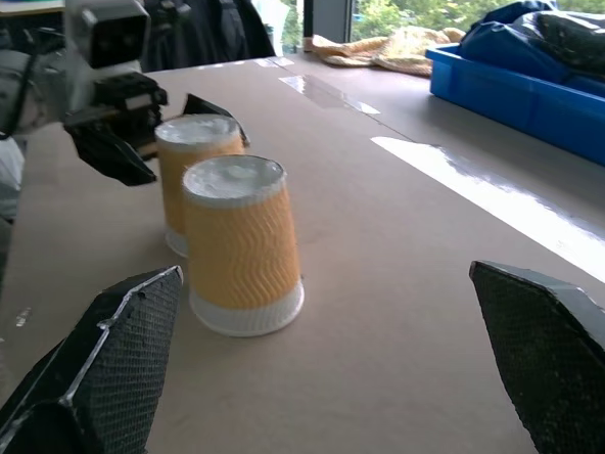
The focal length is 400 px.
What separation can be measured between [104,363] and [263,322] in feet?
0.588

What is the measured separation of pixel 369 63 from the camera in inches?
29.13

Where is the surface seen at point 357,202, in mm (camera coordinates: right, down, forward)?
(48, -21, 359)

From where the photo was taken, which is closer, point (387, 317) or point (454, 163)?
point (387, 317)

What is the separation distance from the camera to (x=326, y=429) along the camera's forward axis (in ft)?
0.634

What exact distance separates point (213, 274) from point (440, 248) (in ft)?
0.559

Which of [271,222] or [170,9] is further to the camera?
[170,9]

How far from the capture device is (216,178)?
0.230 meters

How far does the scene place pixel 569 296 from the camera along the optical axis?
0.073m

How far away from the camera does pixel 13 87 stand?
0.323 m

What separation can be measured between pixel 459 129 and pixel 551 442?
0.486 meters

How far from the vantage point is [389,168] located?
413mm

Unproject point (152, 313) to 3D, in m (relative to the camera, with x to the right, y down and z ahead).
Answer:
(-0.031, 0.018, 0.083)

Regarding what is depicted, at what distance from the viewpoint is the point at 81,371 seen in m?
0.059

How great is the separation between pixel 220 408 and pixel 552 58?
50.0 cm

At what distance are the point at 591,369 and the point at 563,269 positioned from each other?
0.265m

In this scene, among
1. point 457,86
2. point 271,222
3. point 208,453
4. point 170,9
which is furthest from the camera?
point 457,86

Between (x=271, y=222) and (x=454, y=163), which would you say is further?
(x=454, y=163)

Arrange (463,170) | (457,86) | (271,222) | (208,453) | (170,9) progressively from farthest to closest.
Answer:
(457,86) > (463,170) > (170,9) > (271,222) > (208,453)

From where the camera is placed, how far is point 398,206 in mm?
354

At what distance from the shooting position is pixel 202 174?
233mm

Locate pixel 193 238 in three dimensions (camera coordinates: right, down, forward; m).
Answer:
(-0.065, 0.007, 0.237)

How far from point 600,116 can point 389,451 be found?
1.293ft
